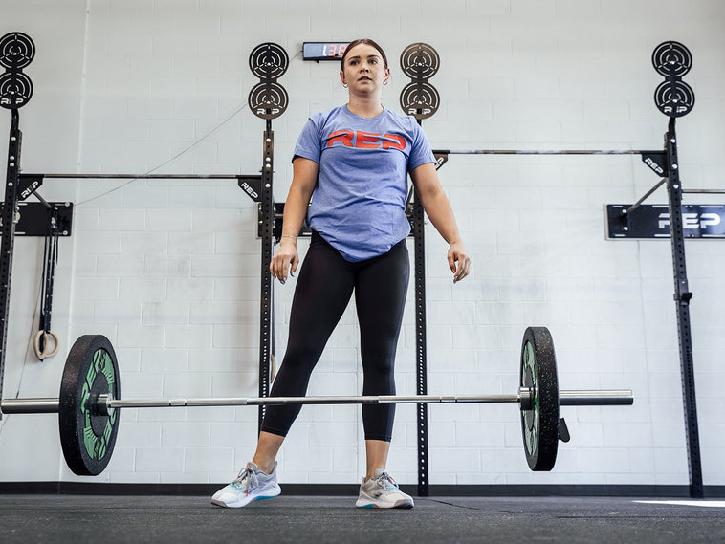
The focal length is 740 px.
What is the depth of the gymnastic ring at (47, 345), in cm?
377.3
